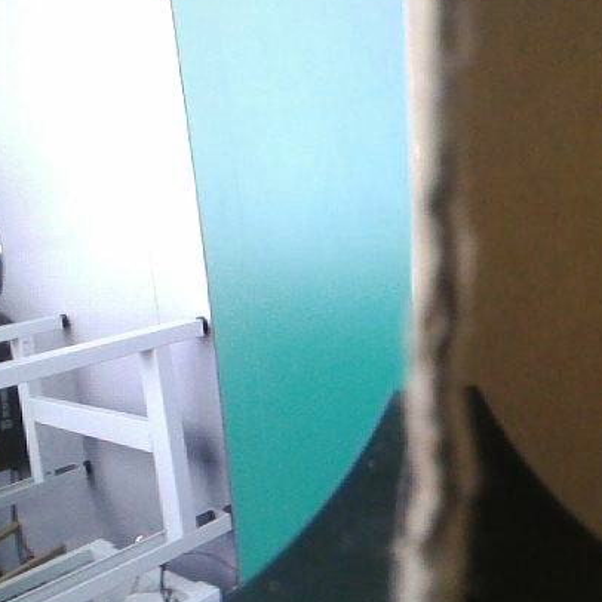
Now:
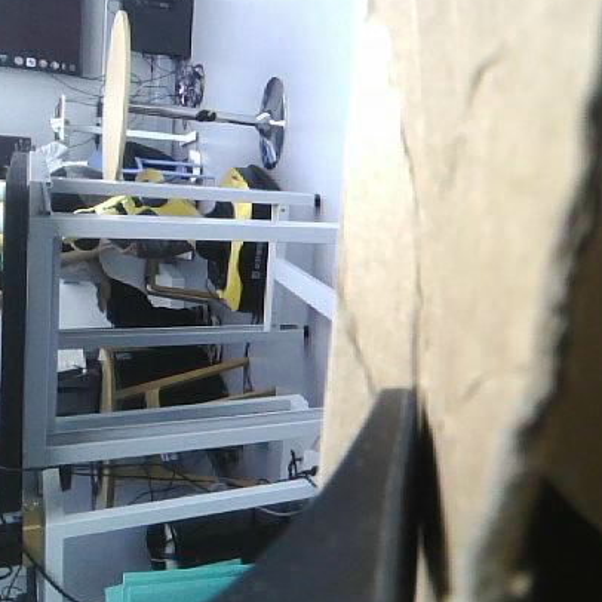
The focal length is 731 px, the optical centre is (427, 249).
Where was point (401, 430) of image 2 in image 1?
on the gripper
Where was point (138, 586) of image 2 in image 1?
out of view
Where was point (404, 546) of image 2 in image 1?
on the gripper
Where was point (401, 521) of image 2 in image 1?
on the gripper
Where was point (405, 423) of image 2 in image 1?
on the gripper
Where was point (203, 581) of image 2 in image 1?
out of view
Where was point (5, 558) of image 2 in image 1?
out of view
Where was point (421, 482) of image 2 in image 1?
on the gripper
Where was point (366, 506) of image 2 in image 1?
on the gripper
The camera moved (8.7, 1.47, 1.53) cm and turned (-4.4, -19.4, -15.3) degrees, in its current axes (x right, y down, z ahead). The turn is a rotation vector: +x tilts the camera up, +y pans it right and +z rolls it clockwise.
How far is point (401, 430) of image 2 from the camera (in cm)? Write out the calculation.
In image 1: it moves with the camera, so can't triangulate
Depth by eye ~ 9.9 cm
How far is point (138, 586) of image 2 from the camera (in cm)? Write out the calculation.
In image 1: out of view, so can't triangulate
Depth by eye ~ 162.0 cm
